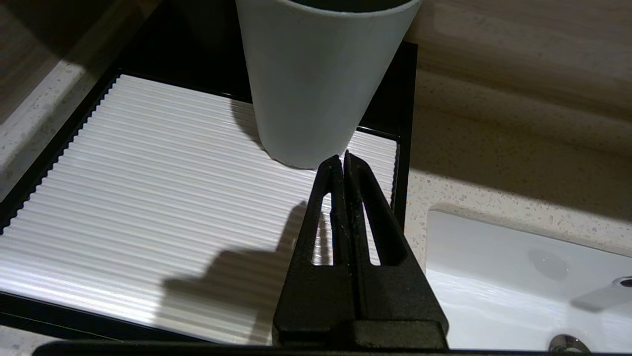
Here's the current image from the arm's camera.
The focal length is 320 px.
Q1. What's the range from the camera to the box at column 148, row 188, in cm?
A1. 17.8 cm

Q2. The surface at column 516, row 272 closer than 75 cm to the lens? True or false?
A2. true

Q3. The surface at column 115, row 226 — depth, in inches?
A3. 6.5 in

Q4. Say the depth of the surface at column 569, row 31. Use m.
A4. 0.251 m

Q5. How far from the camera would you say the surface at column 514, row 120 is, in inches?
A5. 12.4 in

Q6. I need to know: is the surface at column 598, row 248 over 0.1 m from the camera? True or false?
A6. true

